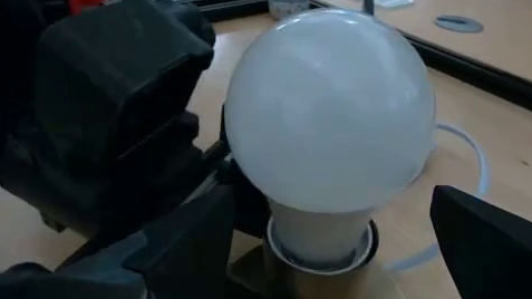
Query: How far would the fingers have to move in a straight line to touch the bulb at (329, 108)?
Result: about 3.5 cm
